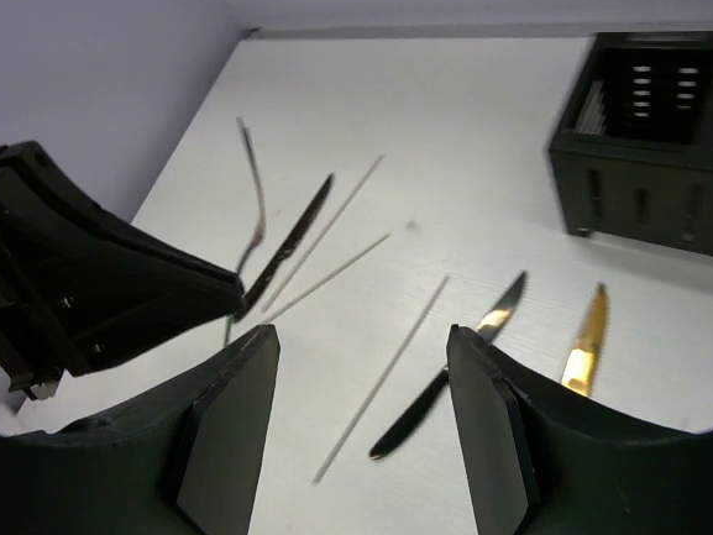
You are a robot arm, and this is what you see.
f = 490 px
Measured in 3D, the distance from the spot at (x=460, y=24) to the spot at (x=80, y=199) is 55.8 centimeters.
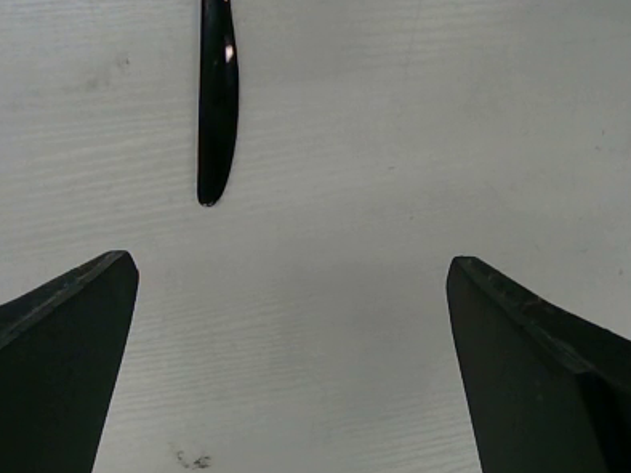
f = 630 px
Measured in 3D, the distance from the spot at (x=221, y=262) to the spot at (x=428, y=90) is 12.4 centimeters.
